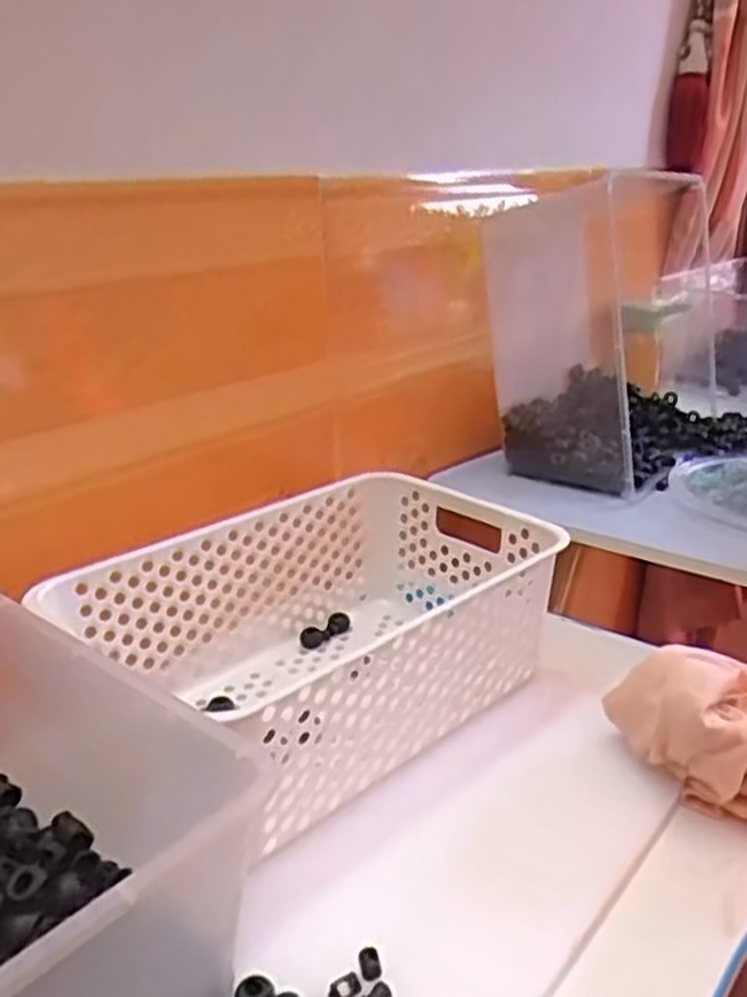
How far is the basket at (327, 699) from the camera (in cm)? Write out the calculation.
Edges: (23, 603), (567, 535)
Real span ≈ 37.4 cm
Apparent span = √((567 - 23)² + (603 - 535)²) = 548 px
Focal length ≈ 880 px
Distance from the camera = focal length · real span / apparent span = 880 · 37.4 / 548 = 60.1 cm
